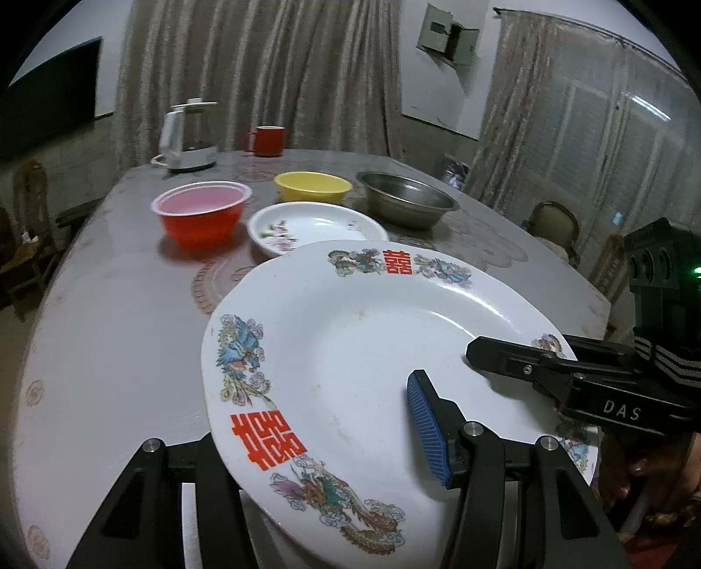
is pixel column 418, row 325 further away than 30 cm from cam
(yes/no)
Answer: No
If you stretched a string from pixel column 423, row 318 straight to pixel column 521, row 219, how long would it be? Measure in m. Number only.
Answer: 2.60
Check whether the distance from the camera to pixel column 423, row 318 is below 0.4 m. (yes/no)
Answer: Yes
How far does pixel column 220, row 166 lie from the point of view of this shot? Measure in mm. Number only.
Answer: 532
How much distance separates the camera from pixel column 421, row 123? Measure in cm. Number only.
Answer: 216
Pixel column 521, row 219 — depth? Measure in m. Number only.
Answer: 2.06
